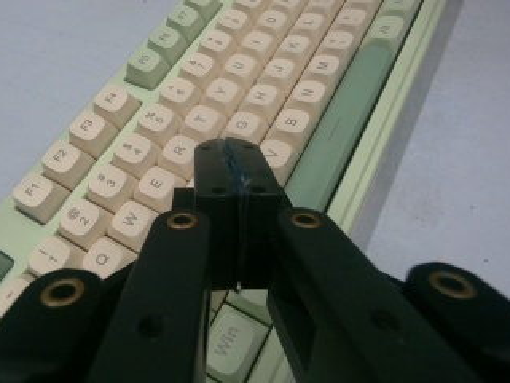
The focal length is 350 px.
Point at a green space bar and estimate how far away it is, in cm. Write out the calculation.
Position in the image: (319, 169)
Endpoints: (324, 118), (359, 135)
Apparent size = sqrt((359 - 324)**2 + (135 - 118)**2) = 39 px
Real size ~ 1.7 cm
Depth = focal length * real size / apparent size = 350 * 1.7 / 39 = 15.3 cm
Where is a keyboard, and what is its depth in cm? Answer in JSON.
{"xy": [284, 75], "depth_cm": 16.5}
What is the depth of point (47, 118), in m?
0.229
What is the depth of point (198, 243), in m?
0.071
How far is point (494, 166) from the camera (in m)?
0.154
